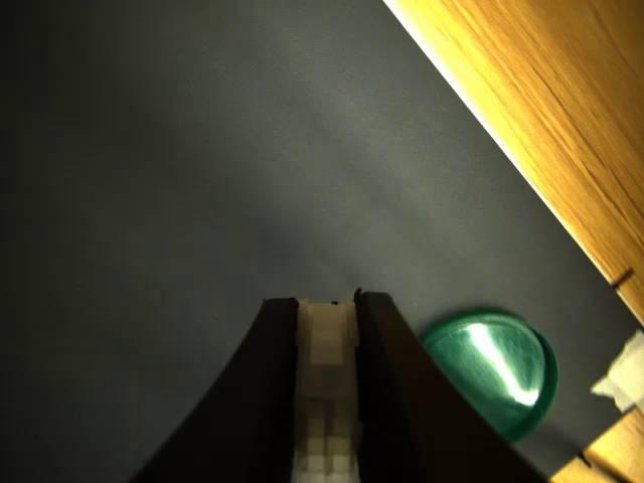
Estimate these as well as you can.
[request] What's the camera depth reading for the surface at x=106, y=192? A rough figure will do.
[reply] Approximately 11 inches.
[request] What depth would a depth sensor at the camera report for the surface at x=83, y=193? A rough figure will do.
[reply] Approximately 11 inches.
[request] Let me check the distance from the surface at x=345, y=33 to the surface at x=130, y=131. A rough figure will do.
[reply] Approximately 4 inches.
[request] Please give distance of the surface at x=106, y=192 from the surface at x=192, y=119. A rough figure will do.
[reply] Approximately 2 inches.
